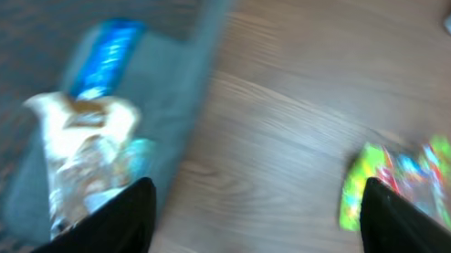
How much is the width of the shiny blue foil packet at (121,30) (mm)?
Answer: 56 mm
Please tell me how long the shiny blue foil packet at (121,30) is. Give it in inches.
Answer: 5.6 in
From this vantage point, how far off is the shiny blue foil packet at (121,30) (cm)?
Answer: 48.3 cm
